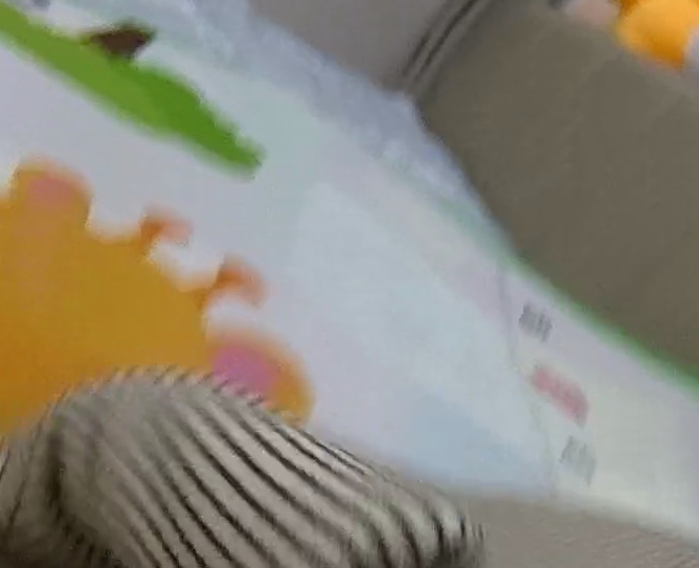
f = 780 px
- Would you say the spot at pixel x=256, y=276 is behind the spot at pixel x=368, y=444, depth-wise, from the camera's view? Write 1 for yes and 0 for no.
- 1
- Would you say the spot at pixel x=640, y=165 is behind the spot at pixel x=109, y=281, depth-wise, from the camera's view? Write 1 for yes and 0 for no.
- 1
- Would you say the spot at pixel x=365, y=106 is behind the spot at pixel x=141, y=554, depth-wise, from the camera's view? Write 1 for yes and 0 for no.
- 1
